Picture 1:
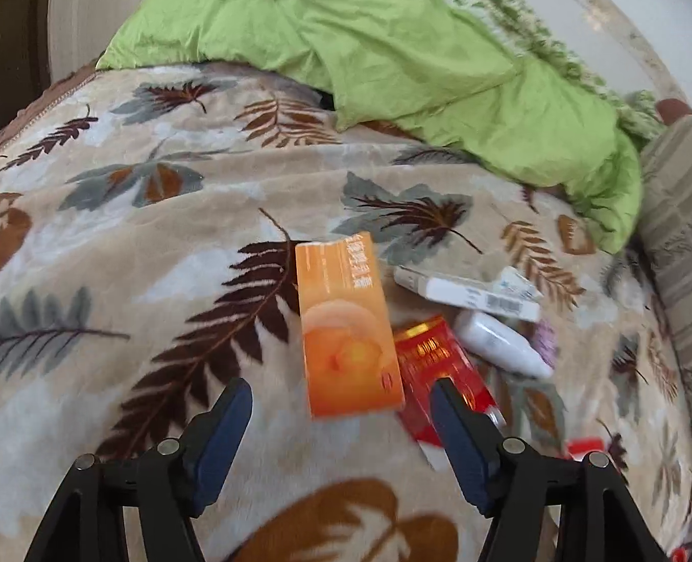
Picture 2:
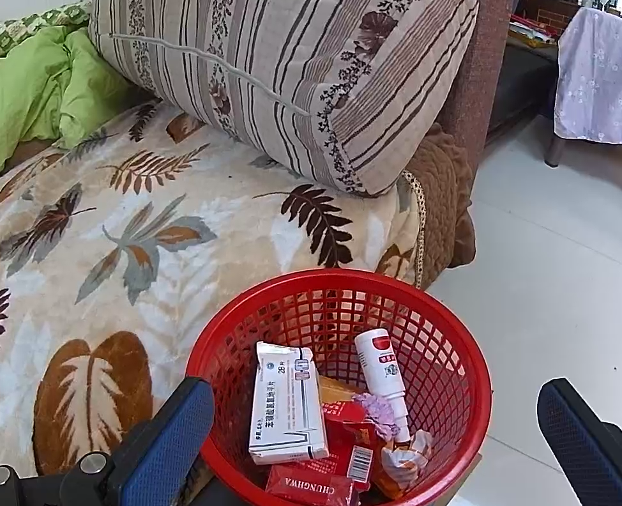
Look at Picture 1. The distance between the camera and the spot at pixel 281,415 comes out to 0.15 metres.
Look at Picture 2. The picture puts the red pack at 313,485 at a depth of 0.22 metres.
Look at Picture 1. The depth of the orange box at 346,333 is 0.16 metres.
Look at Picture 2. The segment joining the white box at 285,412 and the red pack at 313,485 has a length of 0.06 metres.
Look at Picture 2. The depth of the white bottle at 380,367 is 0.31 metres.
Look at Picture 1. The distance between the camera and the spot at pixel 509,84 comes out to 0.40 metres.
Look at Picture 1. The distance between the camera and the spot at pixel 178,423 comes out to 0.13 metres.
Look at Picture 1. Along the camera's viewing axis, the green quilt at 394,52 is 0.32 metres out.
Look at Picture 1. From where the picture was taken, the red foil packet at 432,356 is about 0.19 metres away.
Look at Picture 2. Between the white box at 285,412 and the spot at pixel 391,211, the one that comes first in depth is the white box at 285,412.
